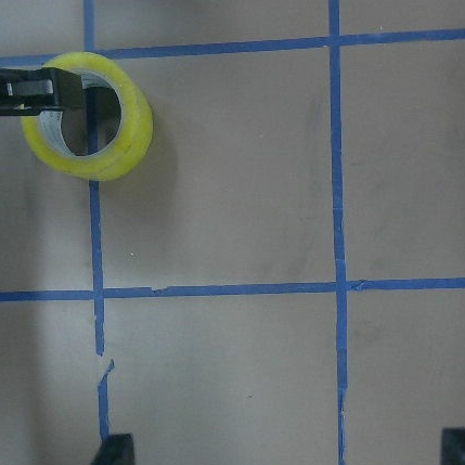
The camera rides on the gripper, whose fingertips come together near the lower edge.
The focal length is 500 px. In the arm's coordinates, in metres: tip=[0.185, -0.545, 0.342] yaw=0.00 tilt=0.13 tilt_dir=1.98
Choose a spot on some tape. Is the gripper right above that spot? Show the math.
Tape: pixel (113, 162)
Where the gripper would land: (281, 325)
Gap right in the image ≈ -0.148 m
Gap up in the image ≈ 0.156 m
Image right, in the arm's axes = (cos(yaw), sin(yaw)) = (cos(0.00), sin(0.00)) = (1.000, 0.000)
Image up, in the arm's axes = (-sin(yaw), cos(yaw)) = (0.000, 1.000)
Move = gap right × image right + gap up × image up = -0.148 × (1.000, 0.000) + 0.156 × (0.000, 1.000) = (-0.148, 0.156) m
New position = tip + move = (0.185, -0.545) + (-0.148, 0.156) = (0.037, -0.389) m
Length of the move = √((-0.148)² + 0.156²) = 0.215 m
Lined up (within 0.02 m)? 0.215 ≥ 0.02, so no
